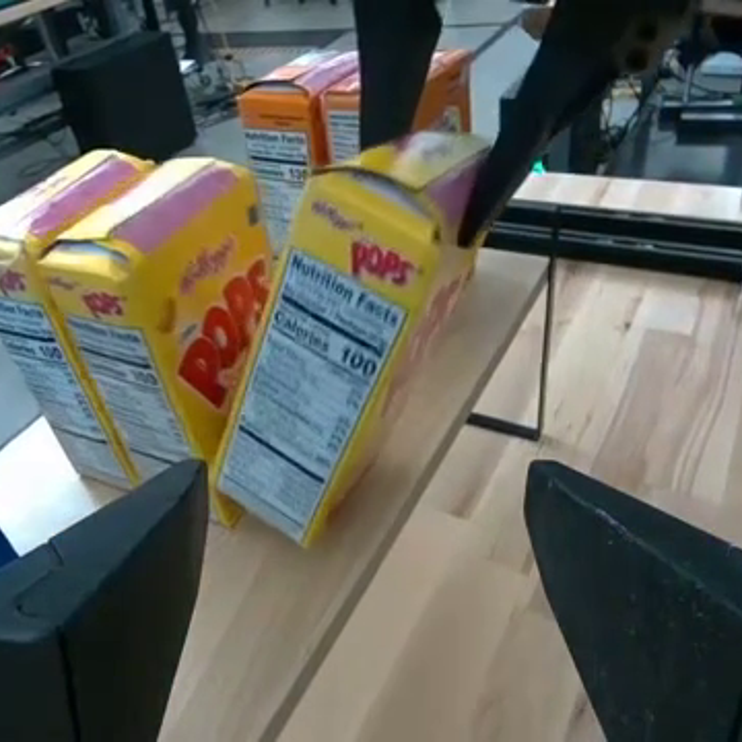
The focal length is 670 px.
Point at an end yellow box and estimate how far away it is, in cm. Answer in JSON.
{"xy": [374, 275], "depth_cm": 17.1}
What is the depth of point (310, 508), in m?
0.23
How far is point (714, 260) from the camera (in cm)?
58.5
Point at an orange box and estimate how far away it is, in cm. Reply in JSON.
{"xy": [446, 95], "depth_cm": 30.5}
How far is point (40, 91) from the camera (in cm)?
339.7
